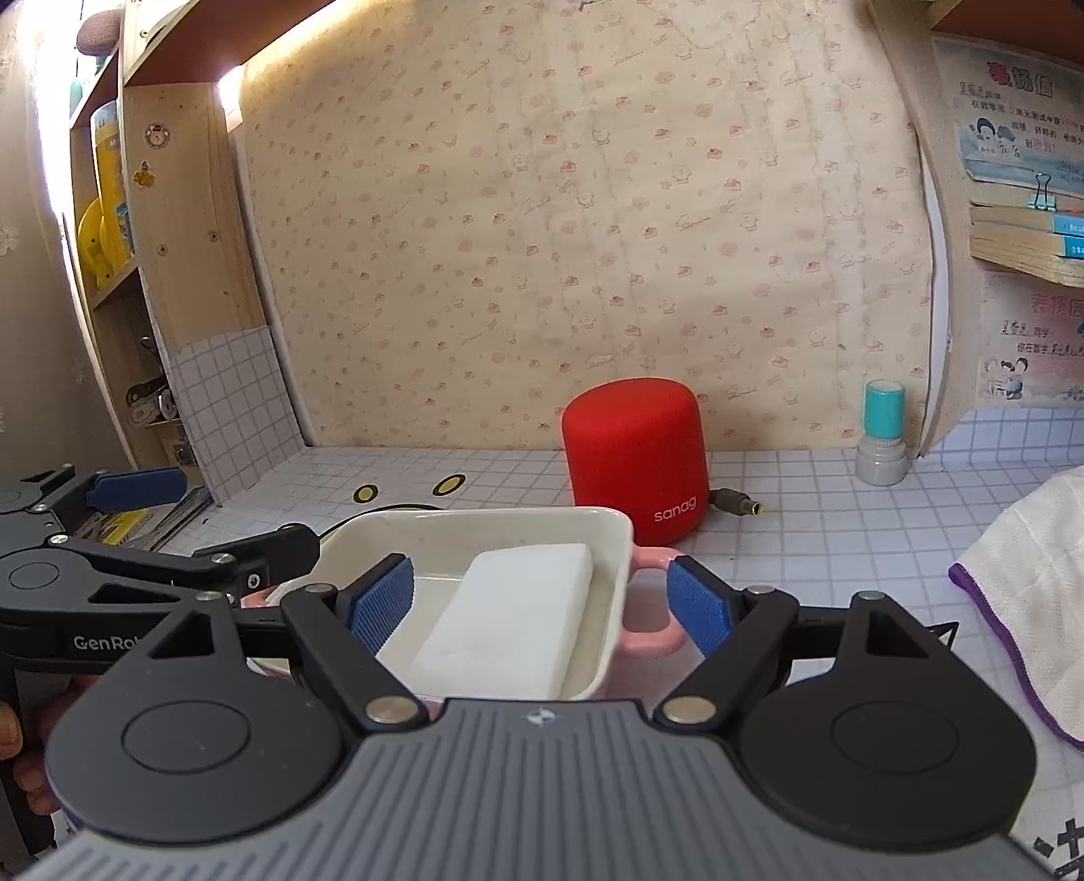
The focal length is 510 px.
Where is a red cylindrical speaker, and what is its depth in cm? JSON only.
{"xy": [634, 436], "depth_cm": 24.3}
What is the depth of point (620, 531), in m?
0.22
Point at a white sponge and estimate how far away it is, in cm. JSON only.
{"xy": [502, 638], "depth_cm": 18.7}
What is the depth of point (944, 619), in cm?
16.4
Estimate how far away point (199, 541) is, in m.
0.36
